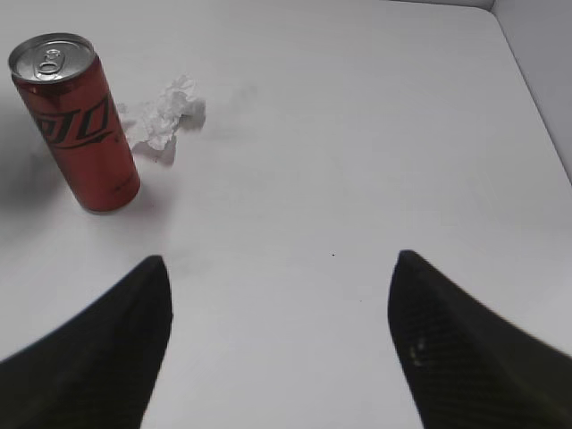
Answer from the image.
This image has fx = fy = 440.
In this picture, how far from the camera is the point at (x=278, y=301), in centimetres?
The point at (x=278, y=301) sits about 34.2 centimetres away.
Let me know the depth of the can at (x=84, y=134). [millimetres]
Roughly 313 millimetres.
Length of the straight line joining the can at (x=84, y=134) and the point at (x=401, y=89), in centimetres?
Around 35.6 centimetres, point to point.
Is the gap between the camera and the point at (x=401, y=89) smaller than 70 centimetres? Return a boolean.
True
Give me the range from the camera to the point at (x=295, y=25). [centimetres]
Roughly 59.1 centimetres from the viewpoint.
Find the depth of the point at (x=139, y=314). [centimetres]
Looks like 9.7 centimetres.
